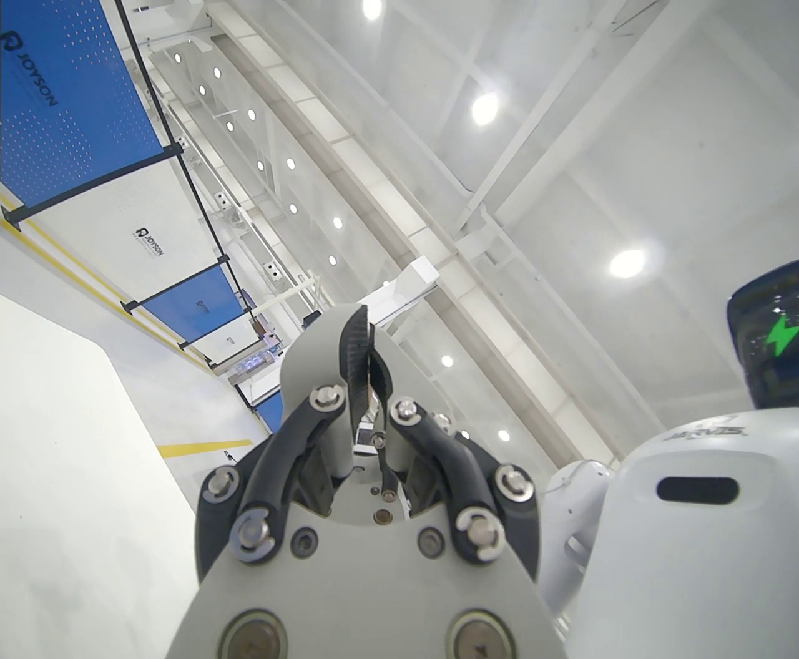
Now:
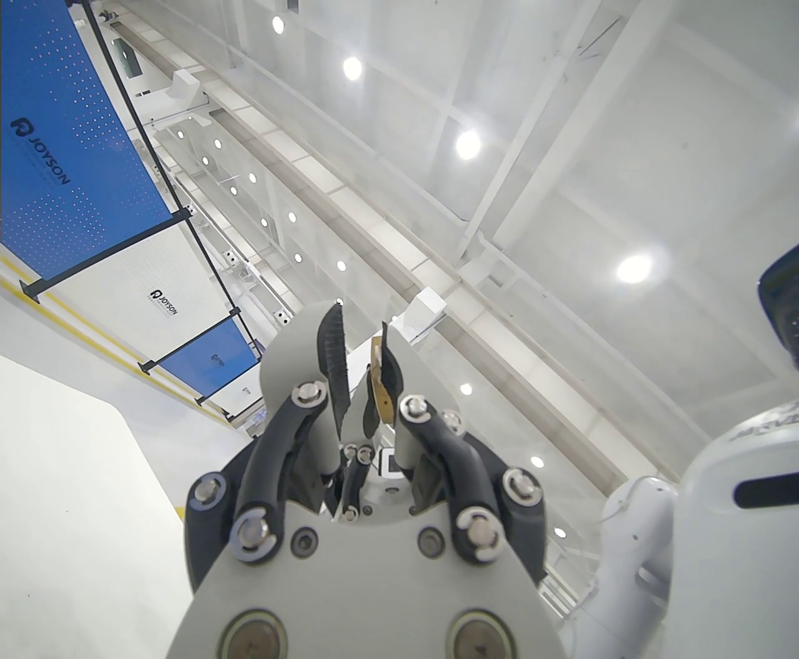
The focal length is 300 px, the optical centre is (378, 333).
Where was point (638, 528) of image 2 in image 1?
[574, 504]
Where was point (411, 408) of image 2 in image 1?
moved
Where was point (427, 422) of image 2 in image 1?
moved
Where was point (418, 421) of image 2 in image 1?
moved
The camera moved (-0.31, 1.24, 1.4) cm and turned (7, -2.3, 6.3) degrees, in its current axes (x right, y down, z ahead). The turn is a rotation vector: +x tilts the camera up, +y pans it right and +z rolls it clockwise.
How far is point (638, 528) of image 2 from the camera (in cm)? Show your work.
Same point in image 1: (574, 504)
Lens distortion: too large to triangulate
Depth ≈ 37.9 cm
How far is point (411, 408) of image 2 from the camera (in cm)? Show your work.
Same point in image 1: it moved, so can't triangulate
Depth ≈ 9.6 cm
